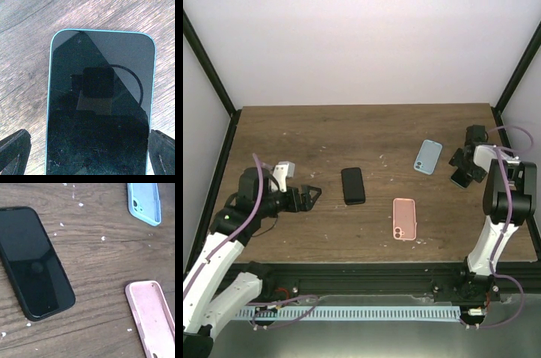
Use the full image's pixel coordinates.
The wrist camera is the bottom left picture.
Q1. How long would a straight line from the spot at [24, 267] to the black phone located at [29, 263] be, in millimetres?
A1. 11 mm

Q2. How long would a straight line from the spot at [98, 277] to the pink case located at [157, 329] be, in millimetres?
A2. 129 mm

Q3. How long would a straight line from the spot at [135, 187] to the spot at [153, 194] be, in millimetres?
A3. 52 mm

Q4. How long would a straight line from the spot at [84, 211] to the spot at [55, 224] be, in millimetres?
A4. 70 mm

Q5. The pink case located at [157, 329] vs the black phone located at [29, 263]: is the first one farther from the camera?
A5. Yep

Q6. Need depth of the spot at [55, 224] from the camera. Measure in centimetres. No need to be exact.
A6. 40 cm

